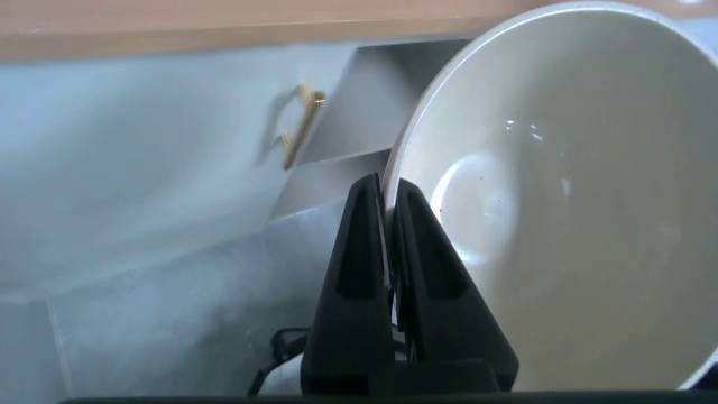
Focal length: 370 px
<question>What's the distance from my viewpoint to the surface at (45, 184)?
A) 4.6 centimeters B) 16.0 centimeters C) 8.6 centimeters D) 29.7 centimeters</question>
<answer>D</answer>
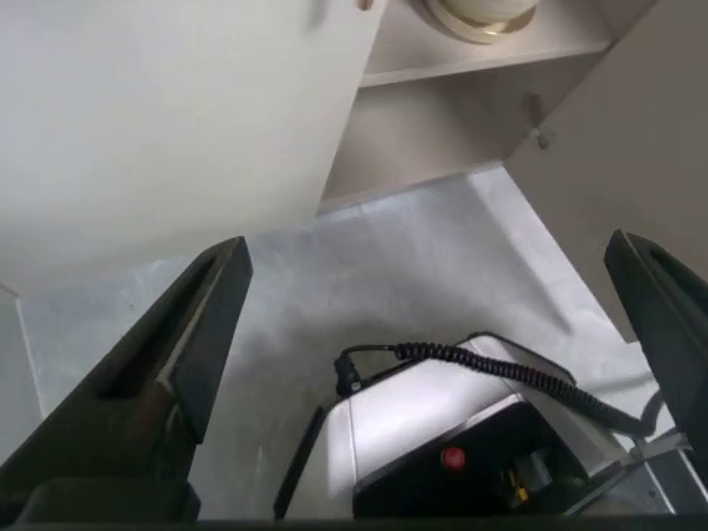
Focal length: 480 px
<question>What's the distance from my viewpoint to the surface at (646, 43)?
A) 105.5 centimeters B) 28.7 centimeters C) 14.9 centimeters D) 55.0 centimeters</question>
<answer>D</answer>
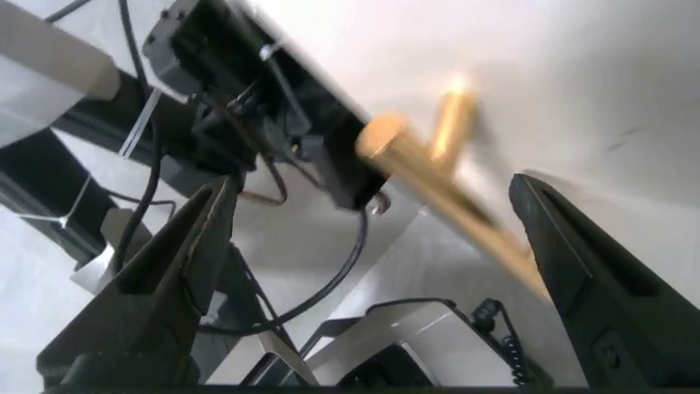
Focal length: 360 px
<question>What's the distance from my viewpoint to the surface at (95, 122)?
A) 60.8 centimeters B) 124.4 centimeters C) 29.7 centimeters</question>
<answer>C</answer>
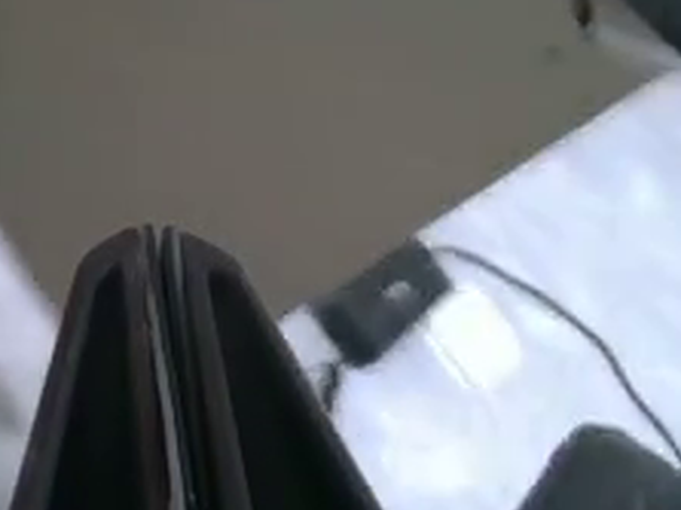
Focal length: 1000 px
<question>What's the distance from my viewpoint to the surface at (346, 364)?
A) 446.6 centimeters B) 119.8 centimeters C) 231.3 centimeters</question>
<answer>B</answer>
